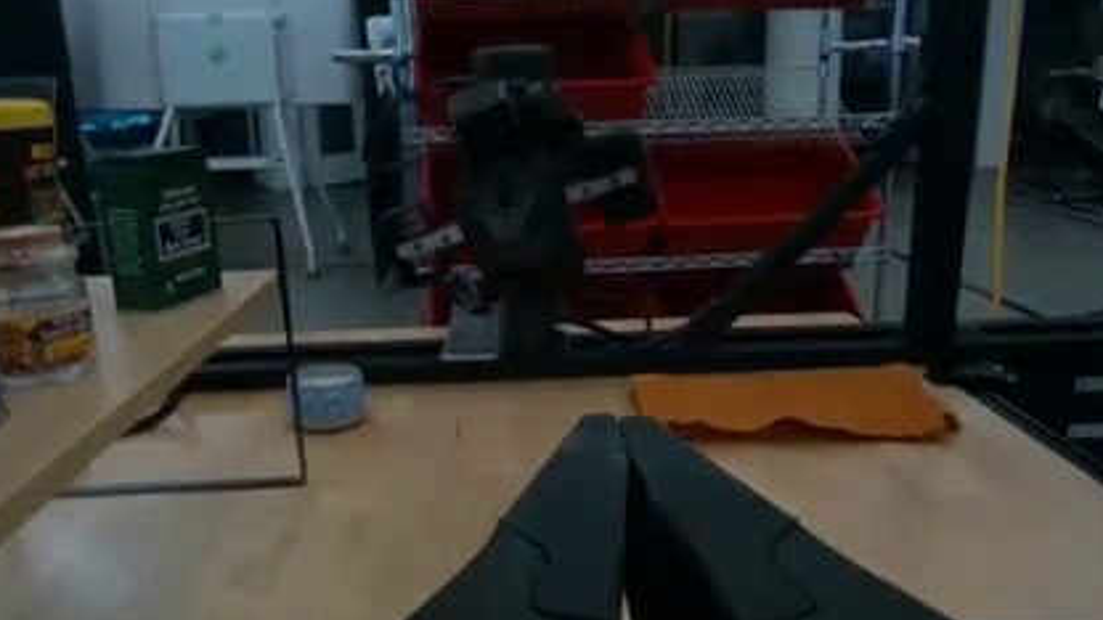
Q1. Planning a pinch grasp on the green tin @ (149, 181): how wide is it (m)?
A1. about 0.056 m

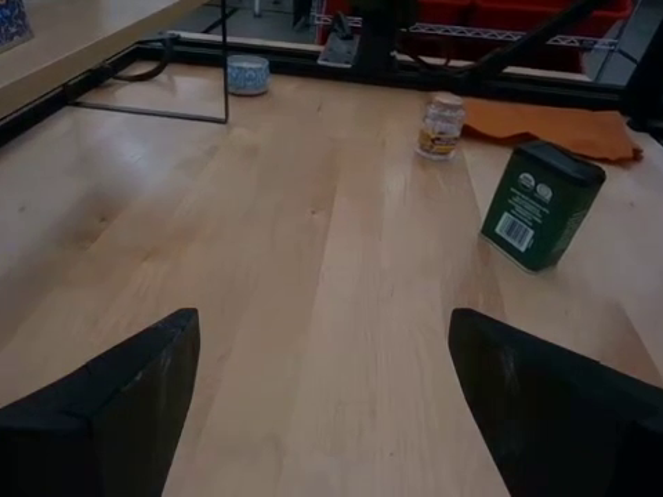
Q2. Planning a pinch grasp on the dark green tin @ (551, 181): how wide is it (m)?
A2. about 0.063 m

